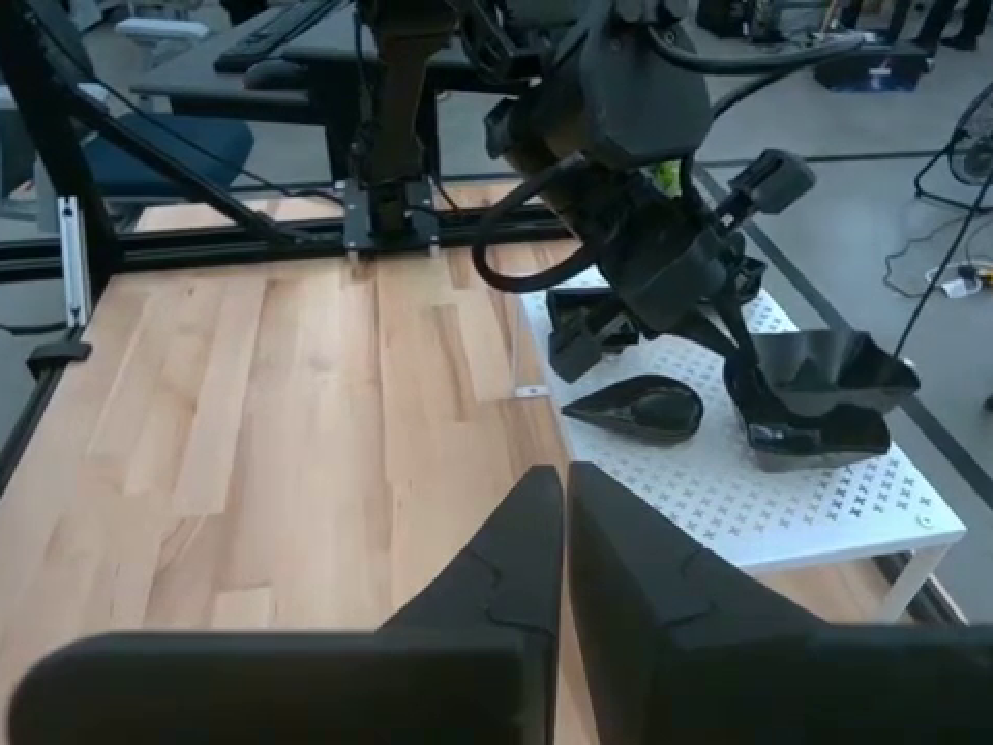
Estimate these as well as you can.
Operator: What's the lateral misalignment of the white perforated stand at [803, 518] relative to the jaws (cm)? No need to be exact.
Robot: right by 17cm
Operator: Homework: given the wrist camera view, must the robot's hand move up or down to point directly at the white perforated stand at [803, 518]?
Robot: down
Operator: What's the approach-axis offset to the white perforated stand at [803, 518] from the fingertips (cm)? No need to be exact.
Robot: about 25cm
